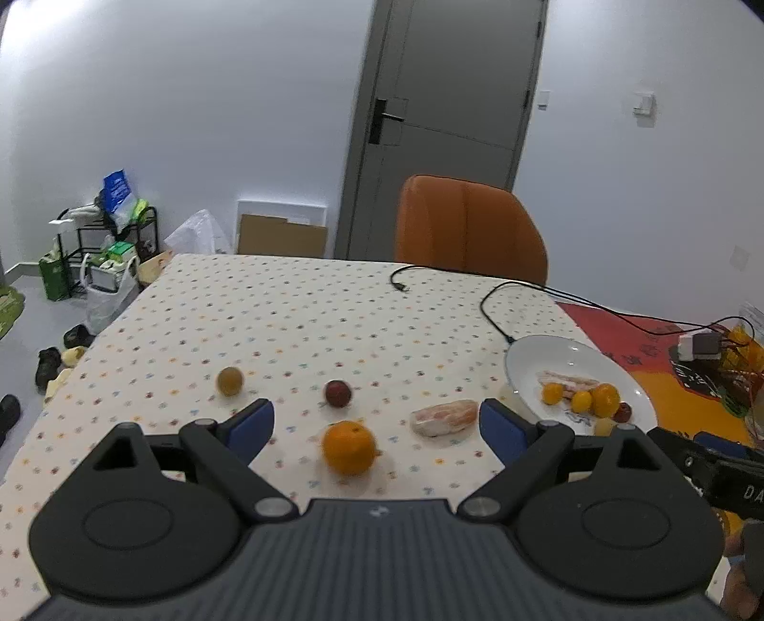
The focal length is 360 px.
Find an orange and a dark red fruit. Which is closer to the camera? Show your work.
Orange: at (348, 445), depth ≈ 24.5 cm
Dark red fruit: at (338, 393), depth ≈ 31.2 cm
Depths: 24.5 < 31.2
Closer to the camera: orange
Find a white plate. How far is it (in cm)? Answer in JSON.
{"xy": [531, 354], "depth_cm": 40.7}
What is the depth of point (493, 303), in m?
0.577
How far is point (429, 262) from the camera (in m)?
0.713
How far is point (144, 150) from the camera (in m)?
1.403
